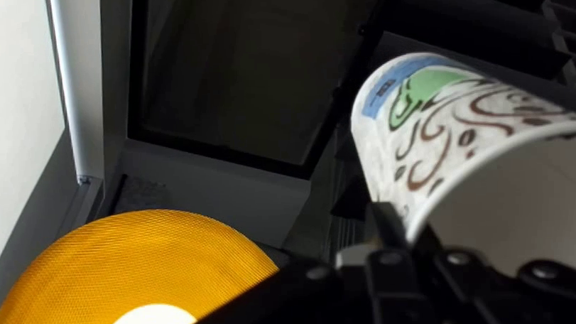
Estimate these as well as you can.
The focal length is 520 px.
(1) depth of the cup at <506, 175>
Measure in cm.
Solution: Approx. 20.9 centimetres.
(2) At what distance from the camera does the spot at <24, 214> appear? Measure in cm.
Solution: Approx. 118.4 centimetres.
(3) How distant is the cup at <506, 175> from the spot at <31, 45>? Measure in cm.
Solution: Approx. 103.2 centimetres.
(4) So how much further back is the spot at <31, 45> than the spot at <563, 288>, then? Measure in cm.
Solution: Approx. 91.6 centimetres.
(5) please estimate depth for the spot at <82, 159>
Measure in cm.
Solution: Approx. 145.0 centimetres.
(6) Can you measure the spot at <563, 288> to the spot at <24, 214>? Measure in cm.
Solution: Approx. 126.0 centimetres.
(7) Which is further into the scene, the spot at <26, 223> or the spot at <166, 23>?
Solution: The spot at <166, 23>.
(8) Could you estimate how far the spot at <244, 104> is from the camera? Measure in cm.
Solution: Approx. 168.3 centimetres.
